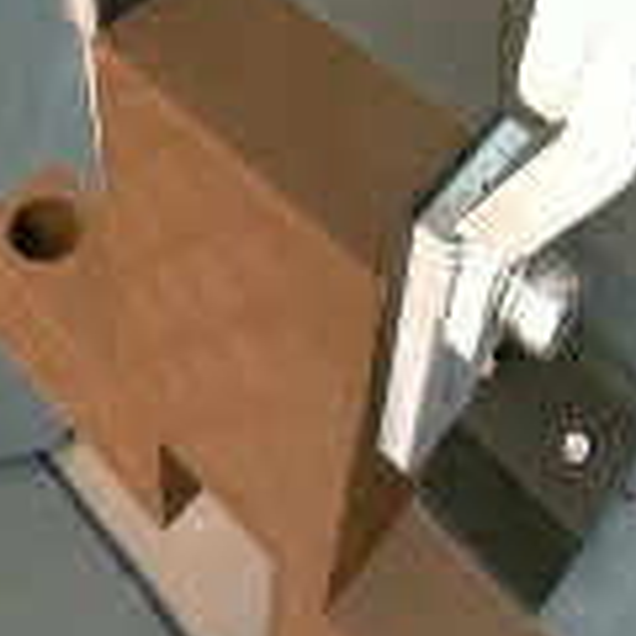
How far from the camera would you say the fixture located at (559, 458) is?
approximately 38.1 cm
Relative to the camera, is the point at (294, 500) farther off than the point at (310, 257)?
yes
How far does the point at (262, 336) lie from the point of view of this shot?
approximately 13.5 cm
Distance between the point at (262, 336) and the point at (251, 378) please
approximately 0.9 cm
